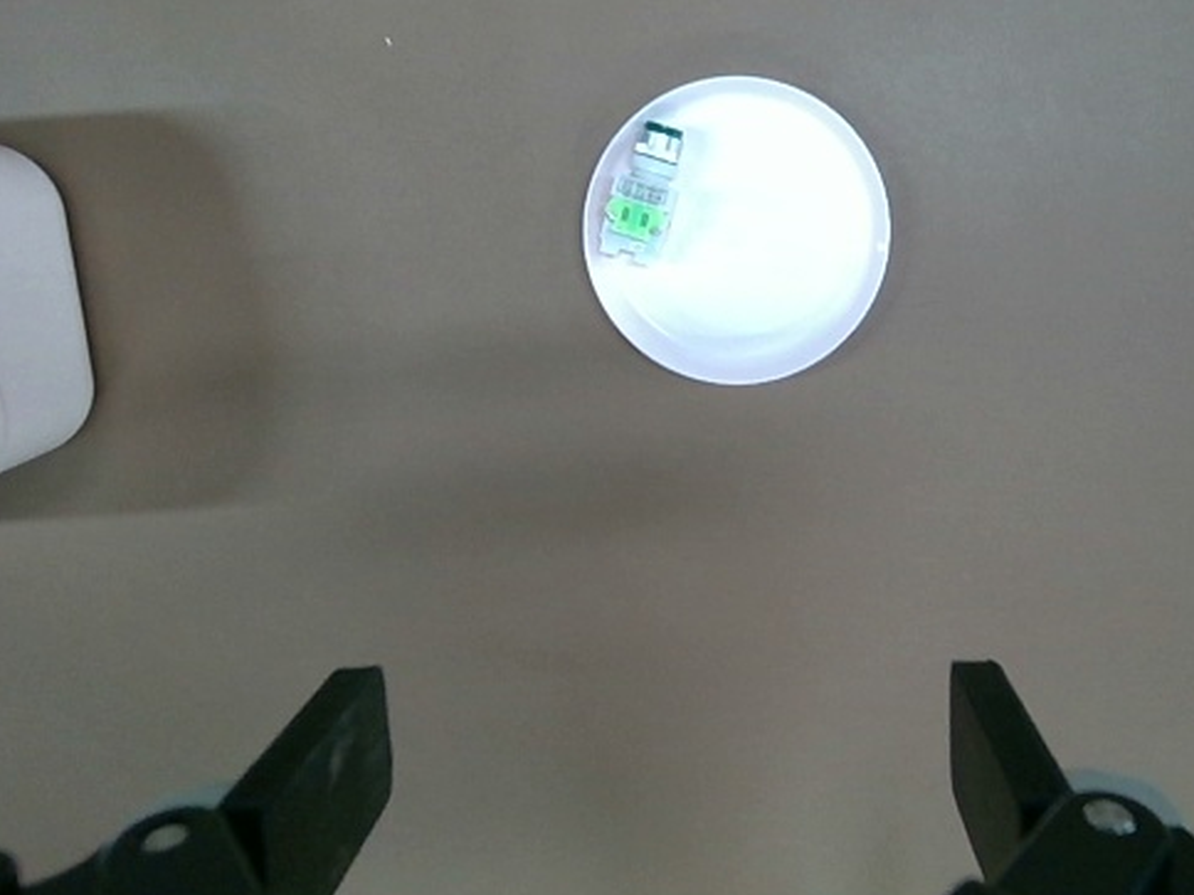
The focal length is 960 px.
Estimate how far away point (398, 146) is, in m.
0.592
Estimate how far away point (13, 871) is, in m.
0.102
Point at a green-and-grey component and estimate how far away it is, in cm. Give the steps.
Pixel: (637, 220)
Edge pixels: (625, 253), (667, 126)
Span in the image = sqrt((667 - 625)^2 + (253 - 126)^2) = 134 px
Real span: about 7.8 cm
Depth = focal length * real span / span in the image = 960 * 7.8 / 134 = 55.9 cm
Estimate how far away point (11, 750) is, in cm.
66.0
